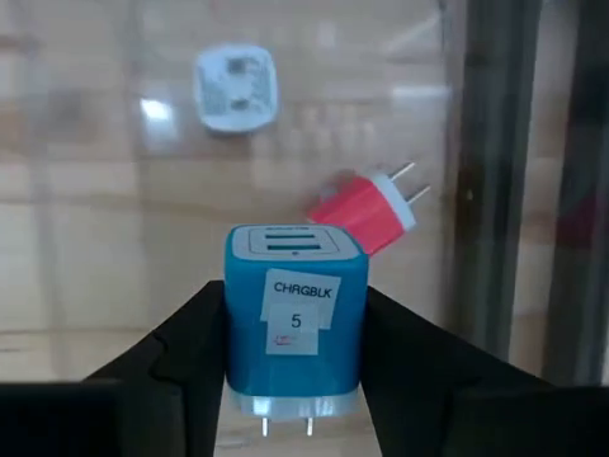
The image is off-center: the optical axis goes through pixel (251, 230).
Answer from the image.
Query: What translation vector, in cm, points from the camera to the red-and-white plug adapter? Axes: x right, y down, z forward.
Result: [4.6, -0.9, 16.2]
